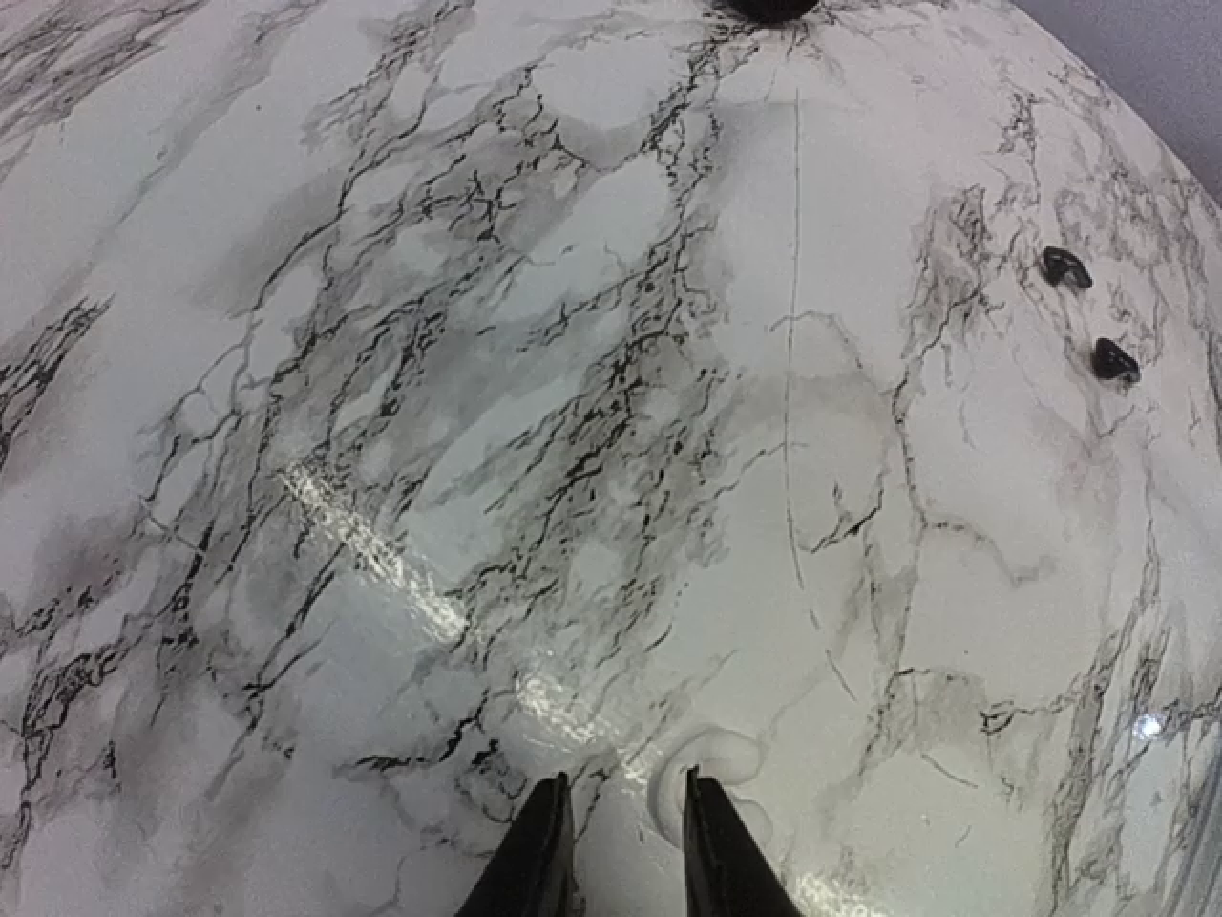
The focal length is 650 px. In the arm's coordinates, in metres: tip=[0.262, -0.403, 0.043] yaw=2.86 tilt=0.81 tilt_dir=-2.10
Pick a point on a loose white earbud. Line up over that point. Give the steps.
Loose white earbud: at (711, 763)
Where the gripper would land: (592, 782)
Gap right in the picture: about 0.026 m
Gap up in the picture: about 0.002 m
Picture right, in the arm's axes = (cos(yaw), sin(yaw)) = (cos(2.86), sin(2.86)) = (-0.961, 0.278)
Picture up, in the arm's axes = (-sin(yaw), cos(yaw)) = (-0.278, -0.961)
Move = gap right * picture right + gap up * picture up = 0.026 * (-0.961, 0.278) + 0.002 * (-0.278, -0.961) = (-0.026, 0.005) m
Goal = tip + move = (0.262, -0.403) + (-0.026, 0.005) = (0.236, -0.398) m
Length of the move = sqrt((-0.026)^2 + 0.005^2) = 0.026 m
Lined up before moving (within 0.02 m)? 0.026 >= 0.02, so no
